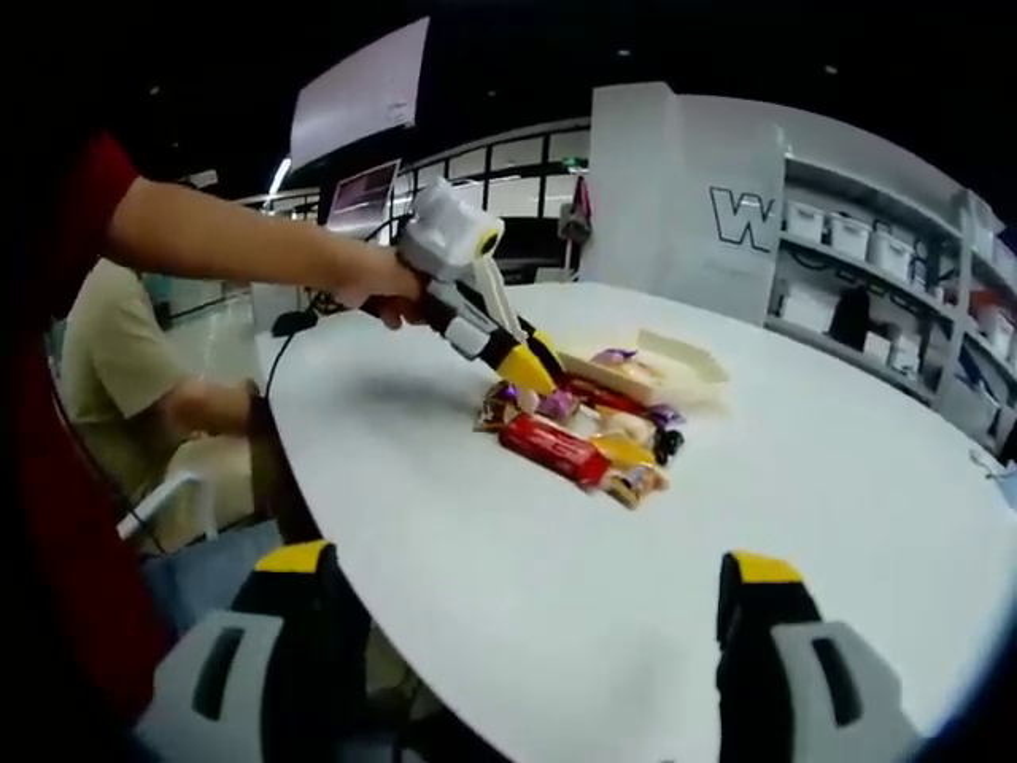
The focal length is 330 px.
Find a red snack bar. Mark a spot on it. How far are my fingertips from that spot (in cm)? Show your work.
Where the fingertips would meet: at (553, 536), depth ≈ 12.8 cm
Red snack bar: at (528, 436), depth ≈ 23.8 cm
Forward = object depth - fingertip depth = 23.8 - 12.8 = 11.0 cm
Right of the fingertips ≈ -1.0 cm
Down from the fingertips ≈ -3.0 cm
Total distance = √(forward² + right² + down²) = √(11.0² + (-1.0)² + (-3.0)²) = 11.4 cm
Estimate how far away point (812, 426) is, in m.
0.306
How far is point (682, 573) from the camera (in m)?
0.149
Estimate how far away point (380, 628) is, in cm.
11.2
